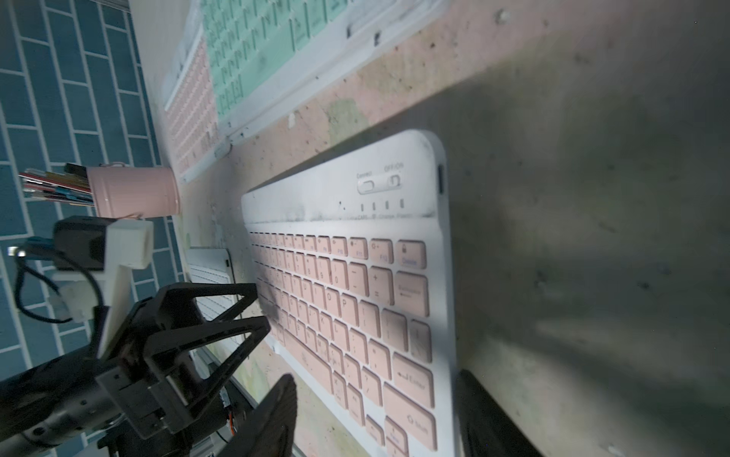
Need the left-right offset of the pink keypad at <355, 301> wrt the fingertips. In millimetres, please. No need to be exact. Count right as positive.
-7

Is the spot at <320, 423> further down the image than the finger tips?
yes

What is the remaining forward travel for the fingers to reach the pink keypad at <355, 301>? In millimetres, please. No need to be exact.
43

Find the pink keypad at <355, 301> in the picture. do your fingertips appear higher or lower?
lower

